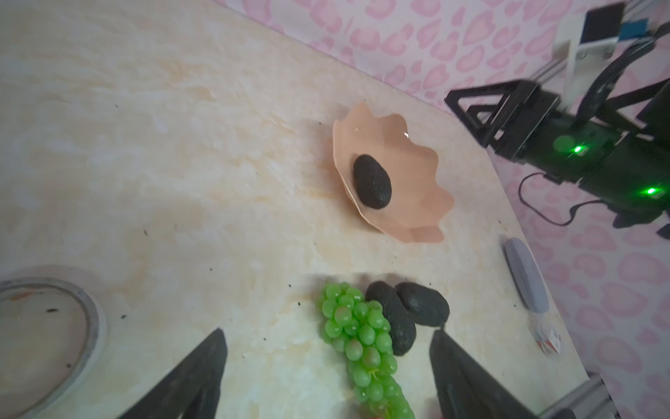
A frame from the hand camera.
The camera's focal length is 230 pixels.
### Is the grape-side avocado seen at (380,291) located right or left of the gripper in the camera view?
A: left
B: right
B: right

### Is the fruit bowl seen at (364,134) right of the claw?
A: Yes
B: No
A: Yes

